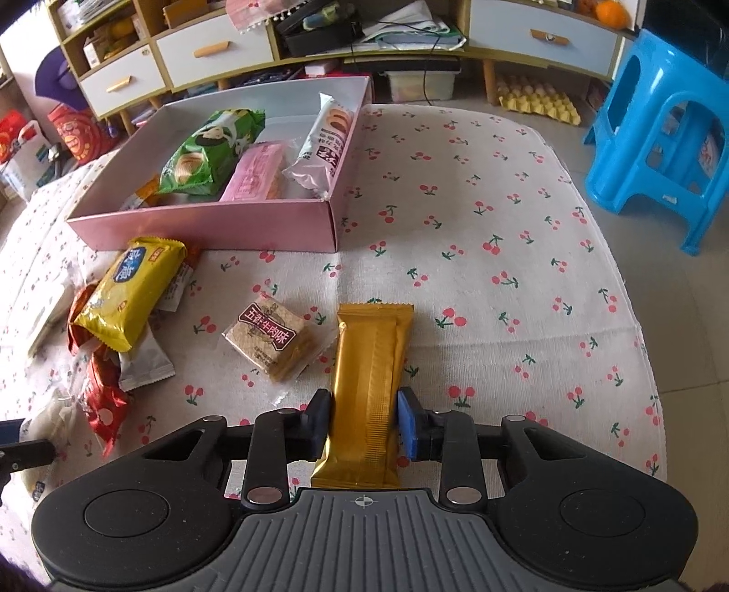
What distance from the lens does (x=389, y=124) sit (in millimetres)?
295

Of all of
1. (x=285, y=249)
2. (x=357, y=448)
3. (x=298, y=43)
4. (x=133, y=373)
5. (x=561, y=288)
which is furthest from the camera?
(x=298, y=43)

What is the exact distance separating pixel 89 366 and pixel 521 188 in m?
0.334

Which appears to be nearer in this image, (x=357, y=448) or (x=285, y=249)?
(x=357, y=448)

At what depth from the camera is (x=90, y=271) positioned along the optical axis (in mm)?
233

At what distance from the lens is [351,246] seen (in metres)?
0.220

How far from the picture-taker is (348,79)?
273 mm

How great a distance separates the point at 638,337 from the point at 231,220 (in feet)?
0.882

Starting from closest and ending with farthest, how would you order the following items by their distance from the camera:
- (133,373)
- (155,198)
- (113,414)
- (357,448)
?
(357,448) < (113,414) < (133,373) < (155,198)

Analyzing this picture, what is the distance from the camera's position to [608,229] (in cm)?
61.6

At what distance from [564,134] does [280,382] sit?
3.509ft

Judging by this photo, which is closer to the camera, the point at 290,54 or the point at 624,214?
the point at 624,214

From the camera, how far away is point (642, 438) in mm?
135

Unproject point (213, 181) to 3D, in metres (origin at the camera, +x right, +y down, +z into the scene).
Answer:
(-0.116, -0.101, 0.228)

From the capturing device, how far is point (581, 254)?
0.662 ft

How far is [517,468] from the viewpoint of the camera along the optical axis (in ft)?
0.223

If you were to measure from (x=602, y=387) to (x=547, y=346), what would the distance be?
43mm

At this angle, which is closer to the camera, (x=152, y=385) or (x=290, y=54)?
(x=152, y=385)

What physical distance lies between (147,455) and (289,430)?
42mm

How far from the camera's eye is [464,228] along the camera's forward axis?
0.726 ft

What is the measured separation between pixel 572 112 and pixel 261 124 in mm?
1054

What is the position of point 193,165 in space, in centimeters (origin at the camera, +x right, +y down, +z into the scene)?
(-13.6, -11.7, 22.6)

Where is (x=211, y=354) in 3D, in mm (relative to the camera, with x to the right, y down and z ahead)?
(-93, 24, 189)
